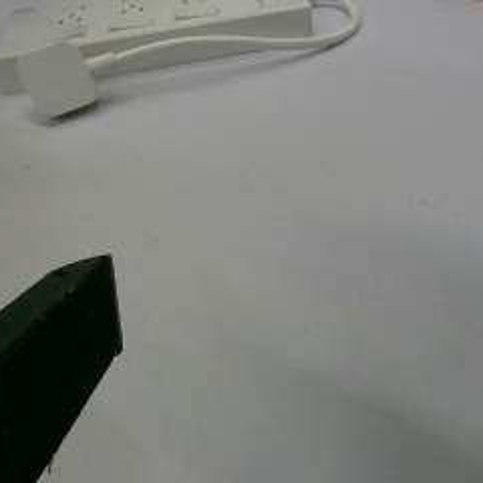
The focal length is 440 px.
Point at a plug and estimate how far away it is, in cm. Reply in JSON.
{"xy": [55, 71], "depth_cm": 24.8}
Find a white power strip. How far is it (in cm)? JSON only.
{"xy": [105, 25], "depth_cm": 29.2}
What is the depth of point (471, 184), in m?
0.197
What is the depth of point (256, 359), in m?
0.147
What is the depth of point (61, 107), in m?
0.255
